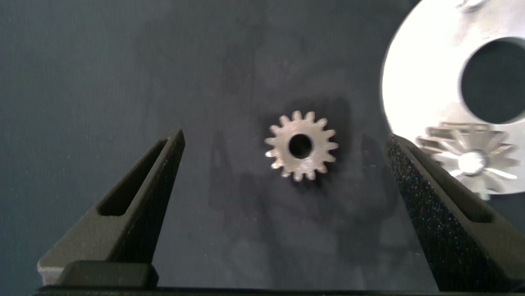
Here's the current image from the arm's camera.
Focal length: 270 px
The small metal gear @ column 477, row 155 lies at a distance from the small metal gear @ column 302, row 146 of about 3.7 inches.
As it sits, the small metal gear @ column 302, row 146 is 1.0 inches tall.
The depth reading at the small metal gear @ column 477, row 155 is 5.5 inches.
